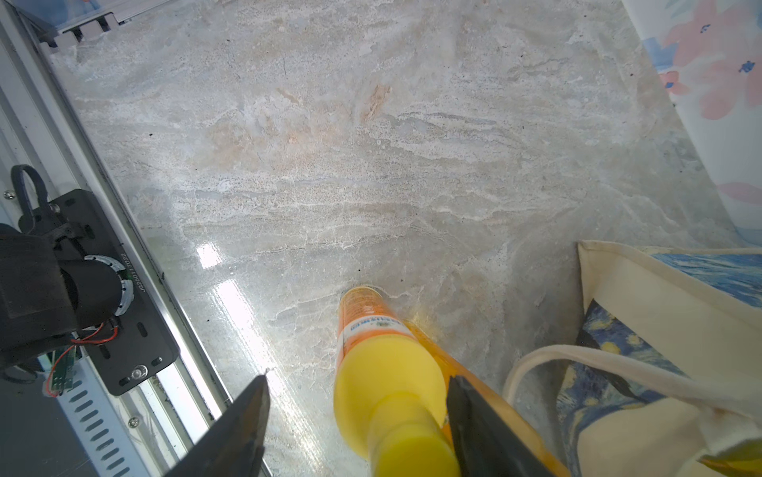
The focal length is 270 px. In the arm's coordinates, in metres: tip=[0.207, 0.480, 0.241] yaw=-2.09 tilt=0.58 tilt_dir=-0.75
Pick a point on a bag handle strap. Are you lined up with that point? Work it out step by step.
Bag handle strap: pixel (598, 359)
Spot straight below the gripper: (354, 355)
Offset right in the picture: about 0.208 m
Offset up in the picture: about -0.027 m
Picture right, in the arm's axes = (cos(yaw), sin(yaw)) = (cos(-2.09), sin(-2.09)) = (-0.496, -0.868)
Picture up, in the arm's axes = (-sin(yaw), cos(yaw)) = (0.868, -0.496)
Move = offset right * picture right + offset up * picture up = 0.208 * (-0.496, -0.868) + (-0.027) * (0.868, -0.496) = (-0.127, -0.167) m
Goal = tip + move = (0.207, 0.480) + (-0.127, -0.167) = (0.080, 0.313) m
Distance to move = sqrt((-0.127)^2 + (-0.167)^2) = 0.210 m
Lined up (within 0.02 m)? 0.210 >= 0.02, so no
